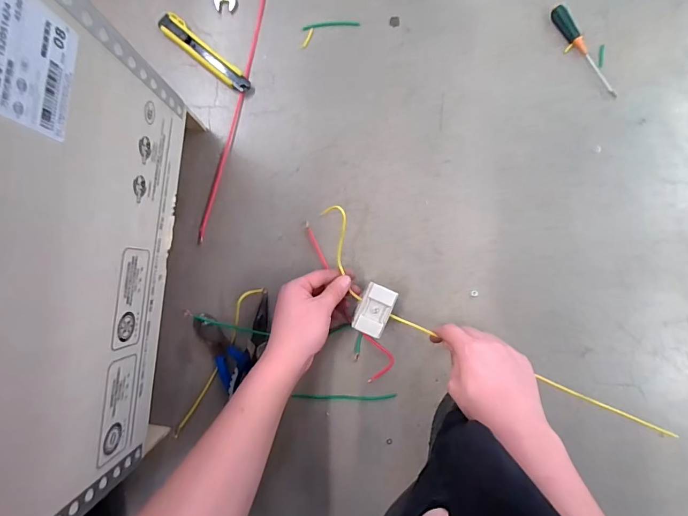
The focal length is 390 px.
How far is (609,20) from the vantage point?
53.6cm

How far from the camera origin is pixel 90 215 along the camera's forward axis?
317 mm

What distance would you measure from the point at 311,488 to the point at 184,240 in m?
0.383

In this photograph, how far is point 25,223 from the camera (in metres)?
0.258

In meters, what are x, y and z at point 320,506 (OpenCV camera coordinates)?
(-0.032, 0.340, 0.528)

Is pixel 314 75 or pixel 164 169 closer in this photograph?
pixel 164 169

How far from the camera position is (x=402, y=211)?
538mm

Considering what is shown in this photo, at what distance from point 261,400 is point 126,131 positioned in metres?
0.285

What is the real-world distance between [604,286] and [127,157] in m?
0.598

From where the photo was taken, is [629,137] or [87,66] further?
[629,137]

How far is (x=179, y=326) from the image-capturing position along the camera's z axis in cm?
53.6

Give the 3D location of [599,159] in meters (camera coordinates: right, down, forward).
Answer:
(0.355, -0.137, 0.537)

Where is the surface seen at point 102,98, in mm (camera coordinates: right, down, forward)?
(-198, -130, 317)

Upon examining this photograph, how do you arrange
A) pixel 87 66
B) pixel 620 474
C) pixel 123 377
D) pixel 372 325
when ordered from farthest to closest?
1. pixel 620 474
2. pixel 372 325
3. pixel 123 377
4. pixel 87 66

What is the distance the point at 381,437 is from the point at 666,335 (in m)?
0.409

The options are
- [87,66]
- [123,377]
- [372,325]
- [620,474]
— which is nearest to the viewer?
[87,66]

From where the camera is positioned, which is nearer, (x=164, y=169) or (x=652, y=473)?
(x=164, y=169)

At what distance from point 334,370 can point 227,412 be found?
0.607 feet

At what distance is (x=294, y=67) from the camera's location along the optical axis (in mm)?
553

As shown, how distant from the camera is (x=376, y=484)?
525 millimetres

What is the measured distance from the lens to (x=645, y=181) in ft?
1.738

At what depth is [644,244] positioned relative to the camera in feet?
1.739

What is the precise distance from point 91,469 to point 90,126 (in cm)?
30.3
